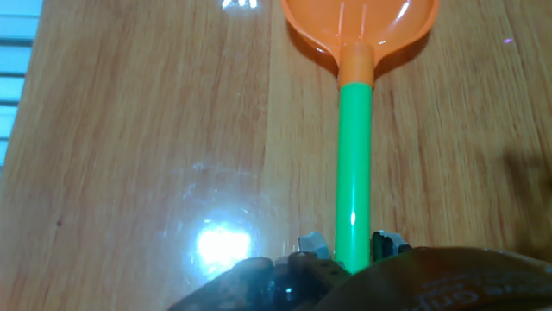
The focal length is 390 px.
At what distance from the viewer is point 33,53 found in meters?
0.270

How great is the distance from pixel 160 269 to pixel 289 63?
0.157m

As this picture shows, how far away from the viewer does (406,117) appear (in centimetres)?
25.9

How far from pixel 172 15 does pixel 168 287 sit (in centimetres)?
18.3

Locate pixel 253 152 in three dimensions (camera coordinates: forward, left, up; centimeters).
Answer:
(25.2, 1.8, 0.4)

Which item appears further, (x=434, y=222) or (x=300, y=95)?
(x=300, y=95)

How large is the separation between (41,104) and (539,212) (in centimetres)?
32.6

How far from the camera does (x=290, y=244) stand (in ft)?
0.772

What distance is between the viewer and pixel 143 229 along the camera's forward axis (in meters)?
0.237

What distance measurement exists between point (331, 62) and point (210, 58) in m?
0.084

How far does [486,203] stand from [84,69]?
27.6 centimetres

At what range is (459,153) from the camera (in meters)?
0.253

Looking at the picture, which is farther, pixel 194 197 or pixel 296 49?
pixel 296 49

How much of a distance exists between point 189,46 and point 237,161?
0.090 m

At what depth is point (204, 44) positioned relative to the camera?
273 millimetres

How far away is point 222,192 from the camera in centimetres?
24.4

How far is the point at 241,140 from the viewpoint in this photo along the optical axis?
254mm

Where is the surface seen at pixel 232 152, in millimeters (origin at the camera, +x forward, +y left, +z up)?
(251, 32, 4)

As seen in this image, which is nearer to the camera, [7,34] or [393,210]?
[393,210]

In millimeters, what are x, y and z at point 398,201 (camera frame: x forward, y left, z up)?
(243, -73, -27)

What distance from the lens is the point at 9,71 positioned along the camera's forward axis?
0.267 m
